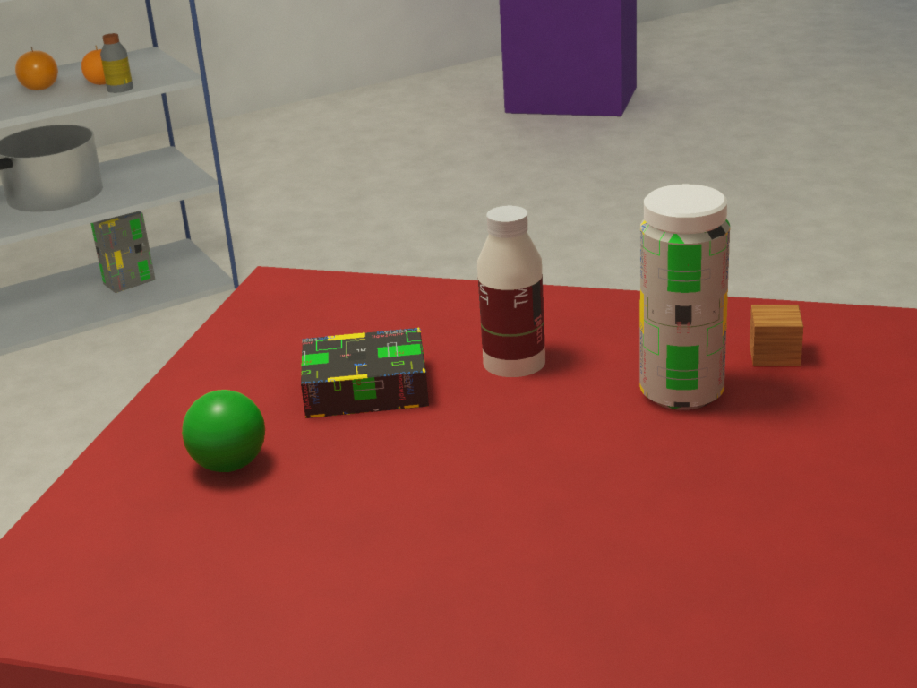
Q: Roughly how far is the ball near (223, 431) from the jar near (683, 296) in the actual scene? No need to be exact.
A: Around 0.33 m
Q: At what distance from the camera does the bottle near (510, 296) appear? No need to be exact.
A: Around 0.99 m
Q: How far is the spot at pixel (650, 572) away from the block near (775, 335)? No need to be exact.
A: Around 0.27 m
